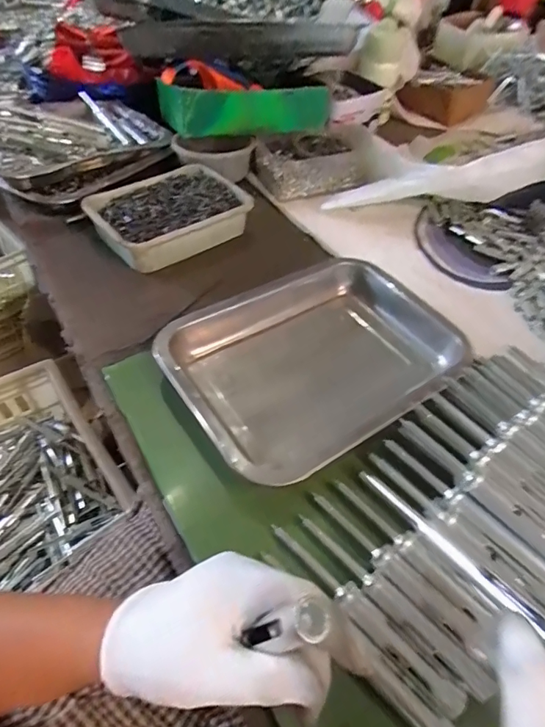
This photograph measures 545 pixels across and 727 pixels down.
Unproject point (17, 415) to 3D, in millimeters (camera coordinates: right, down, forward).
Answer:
(-455, 93, 803)

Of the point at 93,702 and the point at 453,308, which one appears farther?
the point at 453,308

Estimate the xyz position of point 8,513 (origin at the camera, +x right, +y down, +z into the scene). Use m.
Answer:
(-0.398, 0.227, 0.677)

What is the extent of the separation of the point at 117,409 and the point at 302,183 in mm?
408

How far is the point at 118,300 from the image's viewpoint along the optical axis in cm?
49.7

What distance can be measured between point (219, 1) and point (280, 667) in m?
1.04

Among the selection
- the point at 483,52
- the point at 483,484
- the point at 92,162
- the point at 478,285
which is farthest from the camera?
the point at 483,52

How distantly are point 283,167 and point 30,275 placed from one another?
2.371 ft

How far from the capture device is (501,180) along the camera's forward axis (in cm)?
54.0

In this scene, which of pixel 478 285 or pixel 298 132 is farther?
pixel 298 132

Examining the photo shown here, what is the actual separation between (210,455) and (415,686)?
0.20 m

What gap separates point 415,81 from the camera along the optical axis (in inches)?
32.34

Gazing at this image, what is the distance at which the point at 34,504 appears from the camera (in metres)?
0.69

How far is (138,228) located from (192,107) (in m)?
0.21

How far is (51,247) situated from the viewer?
538mm

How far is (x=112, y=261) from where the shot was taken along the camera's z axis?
0.55 m

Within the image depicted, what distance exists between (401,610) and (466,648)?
0.04 m

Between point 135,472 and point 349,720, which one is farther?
point 135,472

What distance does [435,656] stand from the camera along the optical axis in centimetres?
27.7

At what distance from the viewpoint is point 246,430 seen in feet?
1.29

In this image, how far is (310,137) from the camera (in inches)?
25.42

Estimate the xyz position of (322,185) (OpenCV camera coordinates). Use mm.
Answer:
(71, -252, 635)

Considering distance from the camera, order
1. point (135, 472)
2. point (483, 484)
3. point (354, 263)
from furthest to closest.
point (354, 263) → point (135, 472) → point (483, 484)
